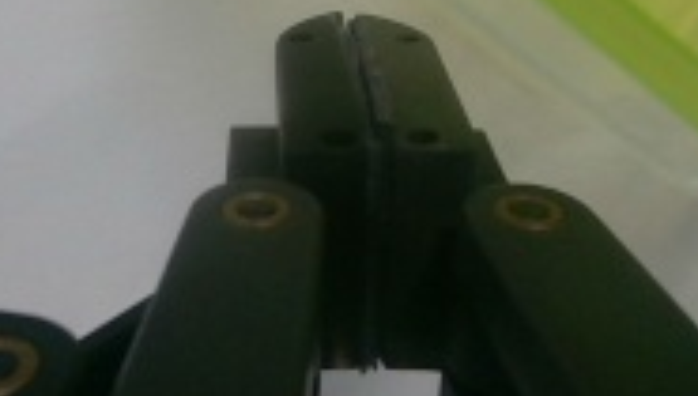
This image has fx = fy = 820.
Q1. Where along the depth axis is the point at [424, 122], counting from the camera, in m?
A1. It's roughly 0.086 m from the lens.

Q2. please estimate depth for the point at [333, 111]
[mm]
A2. That's 89 mm.

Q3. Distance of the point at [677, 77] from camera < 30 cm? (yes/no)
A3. Yes.

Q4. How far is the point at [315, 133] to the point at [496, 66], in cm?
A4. 6.6 cm or so.

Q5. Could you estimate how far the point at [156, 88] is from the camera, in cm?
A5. Somewhere near 12.9 cm.

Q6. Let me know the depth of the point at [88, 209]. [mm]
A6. Roughly 125 mm.

